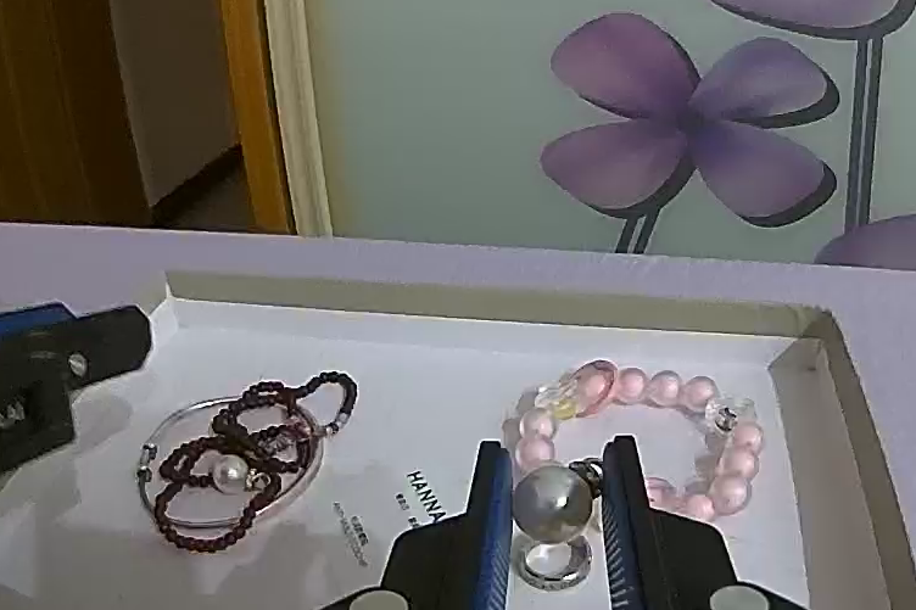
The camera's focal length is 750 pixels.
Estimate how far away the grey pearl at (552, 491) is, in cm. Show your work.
True size ≈ 1.3 cm
Edges: (552, 464), (552, 541)
Apparent size = 541 − 464 = 77 px
Distance = focal length × true size / apparent size = 750 × 1.3 / 77 = 12.7 cm
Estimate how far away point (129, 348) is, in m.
0.181
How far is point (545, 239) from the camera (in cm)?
75.9
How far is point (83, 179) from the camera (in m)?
1.548
